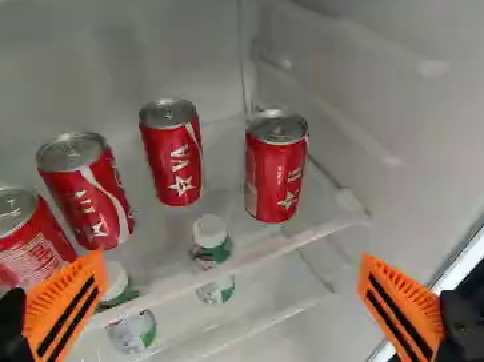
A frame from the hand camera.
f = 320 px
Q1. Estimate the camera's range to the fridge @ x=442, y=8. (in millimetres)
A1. Roughly 209 millimetres

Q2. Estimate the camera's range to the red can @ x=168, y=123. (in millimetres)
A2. Roughly 290 millimetres

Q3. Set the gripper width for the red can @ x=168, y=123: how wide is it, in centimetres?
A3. Roughly 5.1 centimetres

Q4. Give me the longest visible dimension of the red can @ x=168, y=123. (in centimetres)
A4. Roughly 10.9 centimetres

